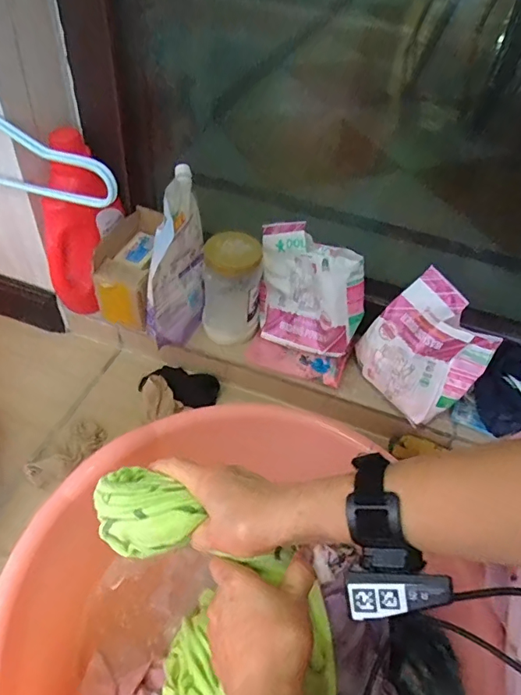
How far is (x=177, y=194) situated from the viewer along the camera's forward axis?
0.741 meters

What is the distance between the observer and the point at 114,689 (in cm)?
51.3

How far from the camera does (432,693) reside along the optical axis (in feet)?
1.488

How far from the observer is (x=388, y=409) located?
79.6 cm

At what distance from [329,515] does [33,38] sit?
0.747 meters

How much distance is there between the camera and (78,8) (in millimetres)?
694

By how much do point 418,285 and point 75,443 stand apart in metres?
0.597

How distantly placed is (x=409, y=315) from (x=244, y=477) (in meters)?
0.475

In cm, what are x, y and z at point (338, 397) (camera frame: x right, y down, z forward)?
(13.1, 8.3, 81.3)

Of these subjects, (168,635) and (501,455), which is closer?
(501,455)

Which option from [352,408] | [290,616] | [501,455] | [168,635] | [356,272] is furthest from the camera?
[352,408]

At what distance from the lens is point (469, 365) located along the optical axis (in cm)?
74.1

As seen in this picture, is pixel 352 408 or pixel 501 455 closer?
pixel 501 455

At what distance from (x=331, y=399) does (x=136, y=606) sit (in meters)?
0.423

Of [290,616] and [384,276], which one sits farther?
[384,276]

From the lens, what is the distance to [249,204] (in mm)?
1234

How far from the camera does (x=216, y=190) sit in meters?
1.233

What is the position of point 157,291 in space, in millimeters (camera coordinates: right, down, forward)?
(-168, -91, 800)

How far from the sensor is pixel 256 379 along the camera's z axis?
857mm

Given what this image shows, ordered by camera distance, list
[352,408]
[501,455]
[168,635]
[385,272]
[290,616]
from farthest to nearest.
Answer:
[385,272] → [352,408] → [168,635] → [290,616] → [501,455]

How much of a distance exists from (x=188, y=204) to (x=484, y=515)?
0.630 m

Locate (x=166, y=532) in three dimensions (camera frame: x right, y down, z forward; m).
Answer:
(-0.076, 0.150, 0.396)
